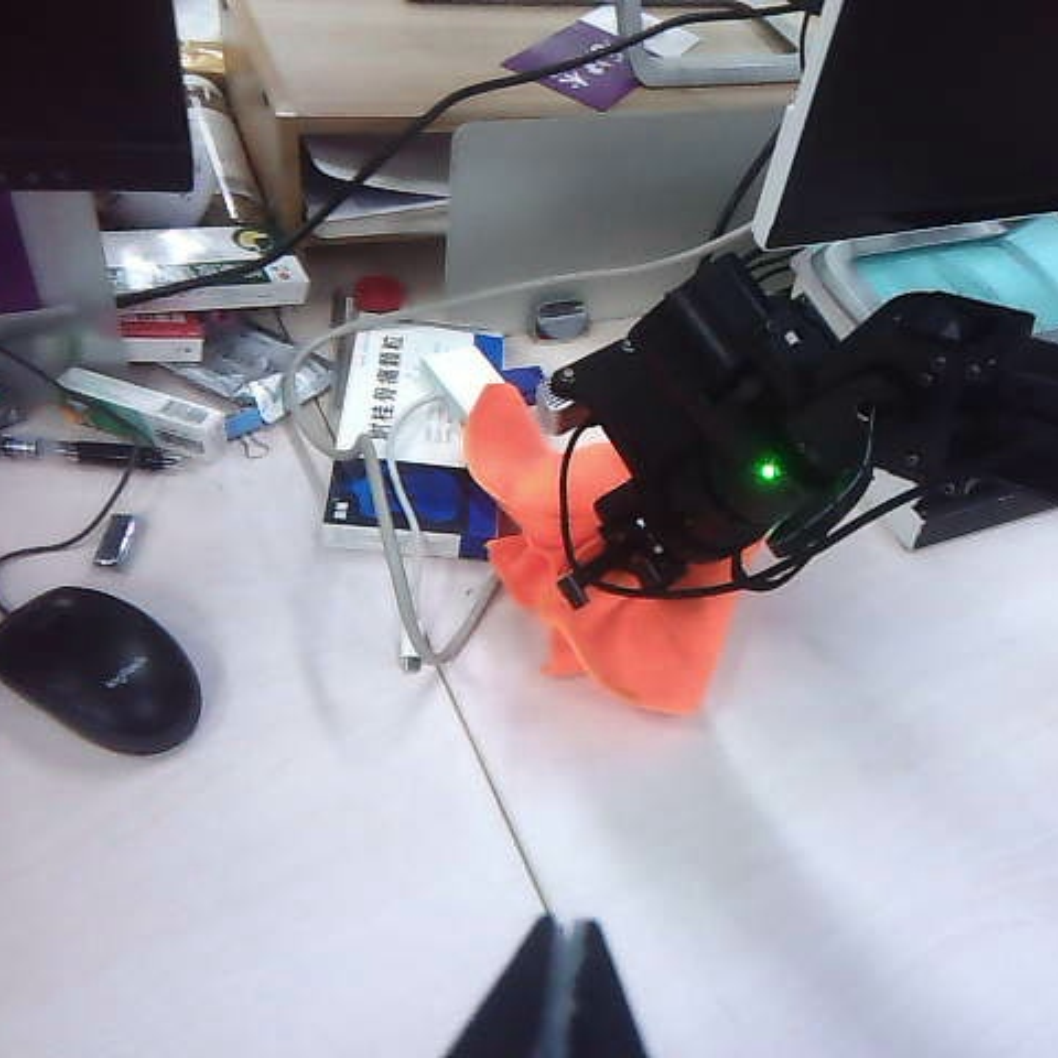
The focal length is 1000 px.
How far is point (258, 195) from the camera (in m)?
0.708
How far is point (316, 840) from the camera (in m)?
0.466
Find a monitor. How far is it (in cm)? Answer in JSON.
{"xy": [937, 115], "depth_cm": 53.4}
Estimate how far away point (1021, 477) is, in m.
0.367
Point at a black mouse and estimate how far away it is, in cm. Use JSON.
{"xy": [80, 651], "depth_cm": 46.6}
